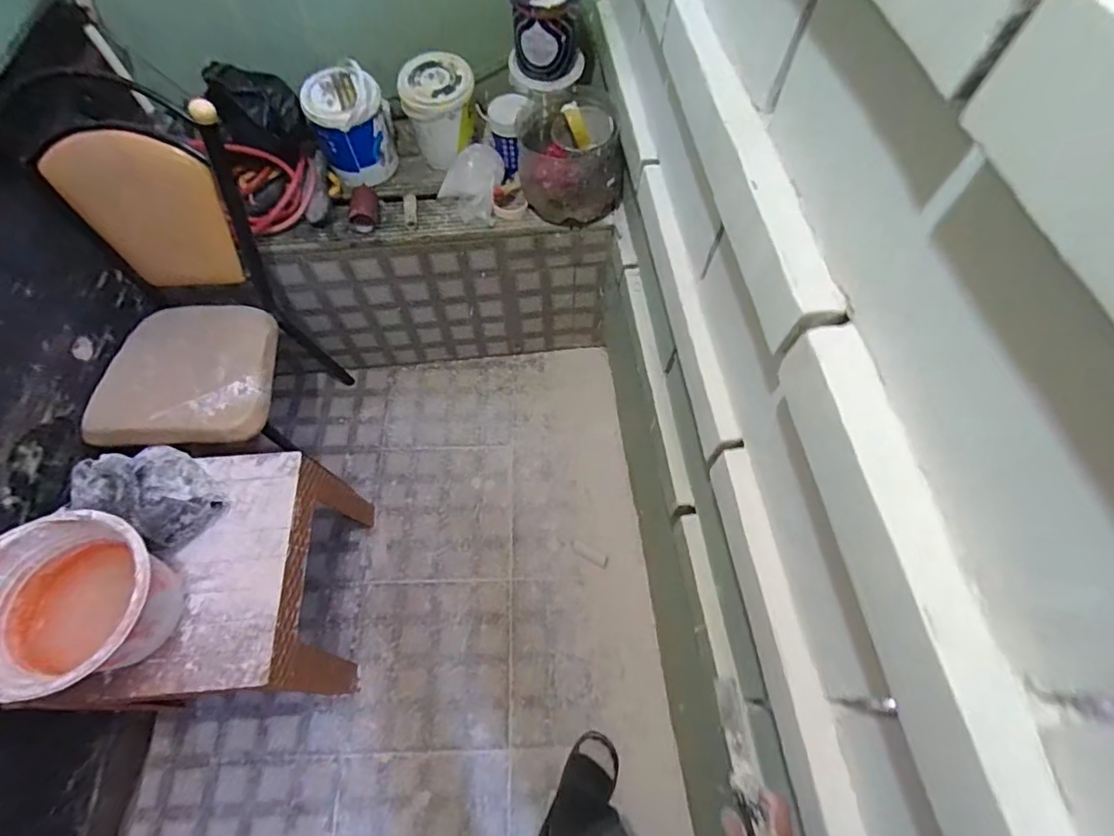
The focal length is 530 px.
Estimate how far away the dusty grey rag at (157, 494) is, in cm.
104.4
